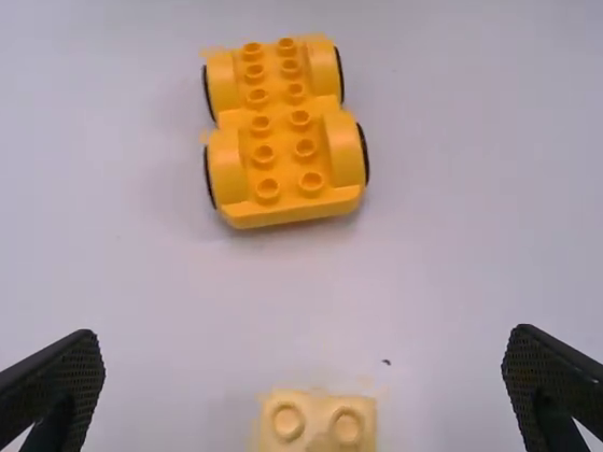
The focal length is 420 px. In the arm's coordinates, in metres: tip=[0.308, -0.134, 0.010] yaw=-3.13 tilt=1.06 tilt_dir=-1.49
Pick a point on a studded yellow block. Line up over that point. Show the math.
Studded yellow block: pixel (286, 152)
Going straight down, the gripper lands at: (324, 392)
Error right in the picture ≈ -0.010 m
Error up in the picture ≈ 0.084 m
Picture right, in the arm's axes = (cos(yaw), sin(yaw)) = (cos(-3.13), sin(-3.13)) = (-1.000, -0.012)
Picture up, in the arm's axes = (-sin(yaw), cos(yaw)) = (0.012, -1.000)
Move = error right × picture right + error up × picture up = -0.010 × (-1.000, -0.012) + 0.084 × (0.012, -1.000) = (0.011, -0.084) m
Target = tip + move = (0.308, -0.134) + (0.011, -0.084) = (0.319, -0.218) m
Length of the move = √(0.011² + (-0.084)²) = 0.085 m
Lined up before moving (within 0.02 m)? 0.085 ≥ 0.02, so no
